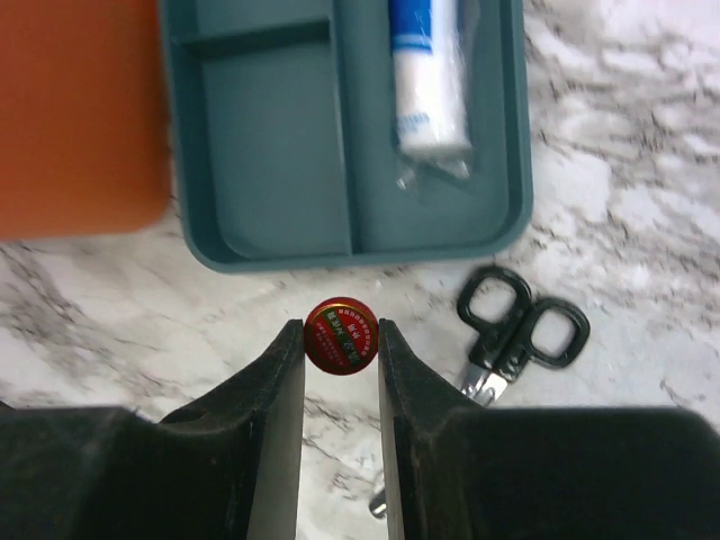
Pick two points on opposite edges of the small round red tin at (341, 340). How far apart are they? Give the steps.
Real size ≈ 2.6 cm
Opposite edges: (341, 297), (341, 375)
Apparent size = 375 − 297 = 78 px
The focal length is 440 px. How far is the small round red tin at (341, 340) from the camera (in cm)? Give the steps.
Distance = focal length × real size / apparent size = 440 × 2.6 / 78 = 14.7 cm
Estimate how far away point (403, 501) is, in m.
0.063
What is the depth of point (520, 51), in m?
0.174
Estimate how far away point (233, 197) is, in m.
0.227
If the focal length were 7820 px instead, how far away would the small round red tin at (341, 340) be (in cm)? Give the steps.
Distance = focal length × real size / apparent size = 7820 × 2.6 / 78 = 260.7 cm
